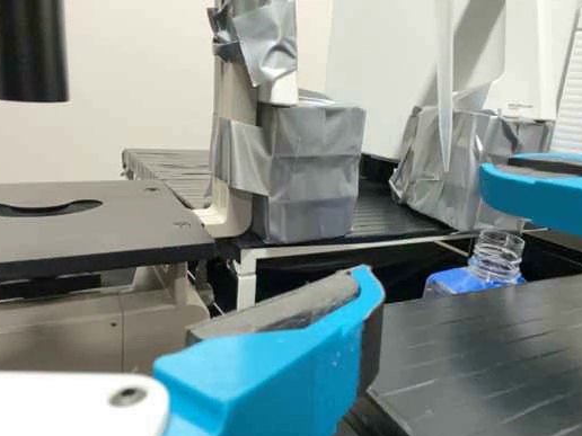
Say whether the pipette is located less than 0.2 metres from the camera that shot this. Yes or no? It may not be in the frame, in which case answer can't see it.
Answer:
can't see it
